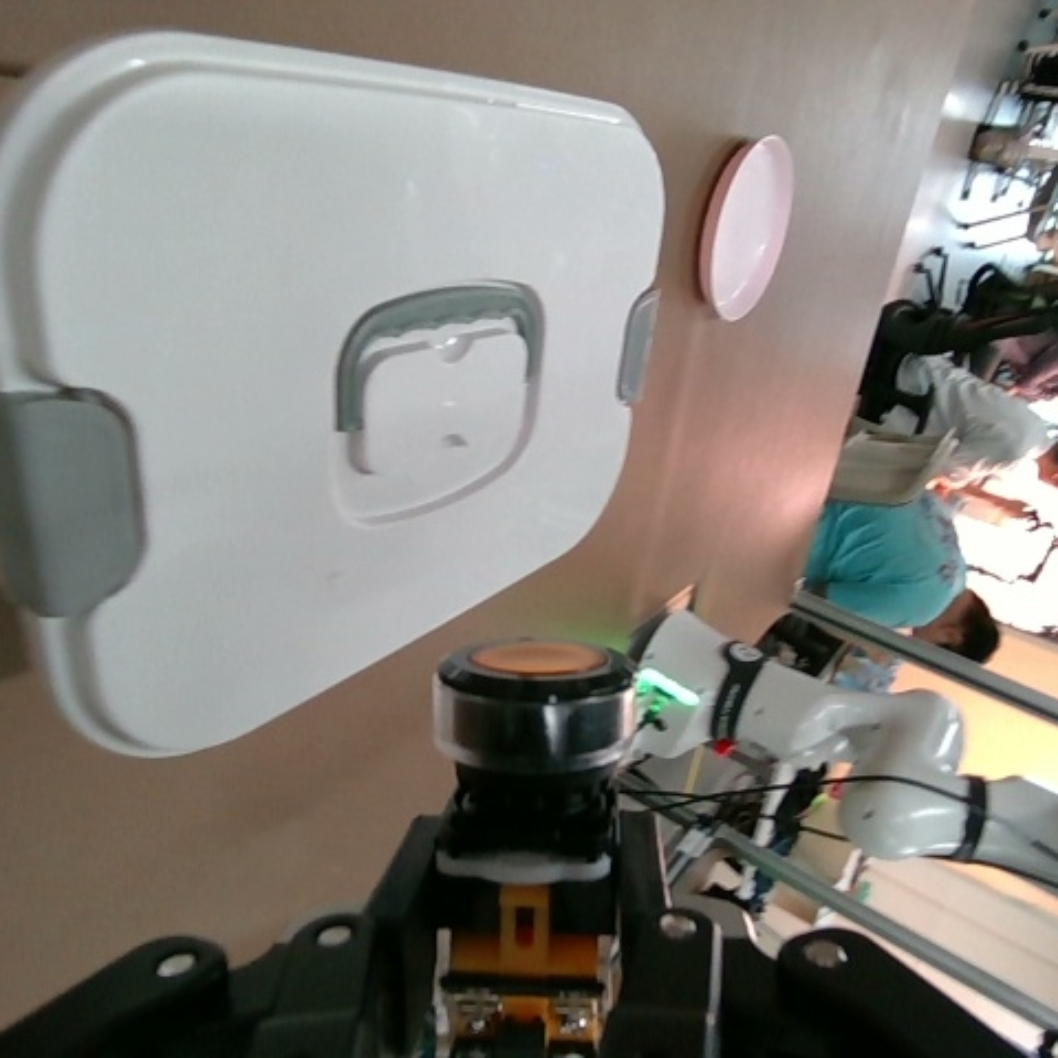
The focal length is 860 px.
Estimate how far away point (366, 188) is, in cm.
27.2
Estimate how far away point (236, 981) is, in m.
0.115
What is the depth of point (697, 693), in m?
1.015
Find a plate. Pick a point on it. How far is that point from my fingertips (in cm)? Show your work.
Where the fingertips would meet: at (533, 861), depth ~ 16.4 cm
Plate: at (748, 210), depth ~ 84.5 cm
Forward = object depth - fingertip depth = 84.5 - 16.4 = 68.1 cm
Right of the fingertips ~ 17.0 cm
Down from the fingertips ~ -38.8 cm
Straight-line distance = sqrt(forward**2 + right**2 + down**2) = sqrt(68.1**2 + 17.0**2 + (-38.8)**2) = 80.2 cm
